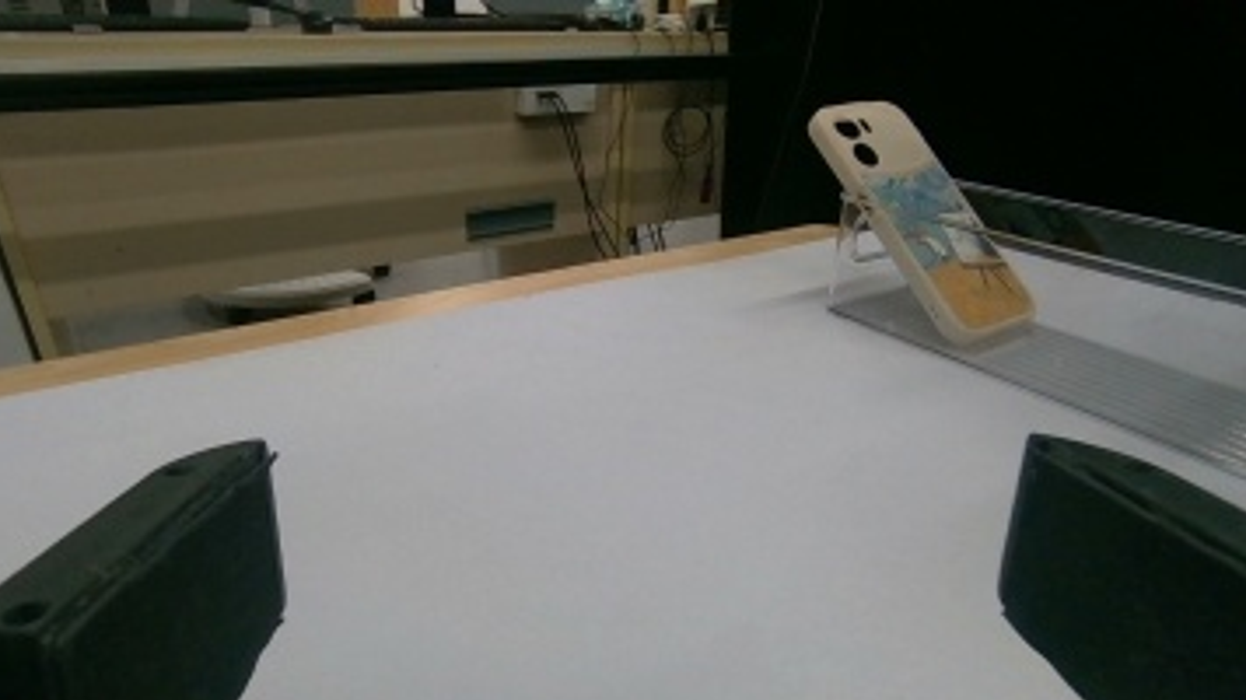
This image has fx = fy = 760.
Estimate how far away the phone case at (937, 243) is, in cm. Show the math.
Physical span ≈ 16.7 cm
Endpoints: (845, 106), (998, 332)
Apparent span = sqrt((998 - 845)^2 + (332 - 106)^2) = 273 px
Distance from the camera = focal length * physical span / apparent span = 760 * 16.7 / 273 = 46.5 cm
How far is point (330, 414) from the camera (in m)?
0.36
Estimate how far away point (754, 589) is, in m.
0.25
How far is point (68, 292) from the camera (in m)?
1.28
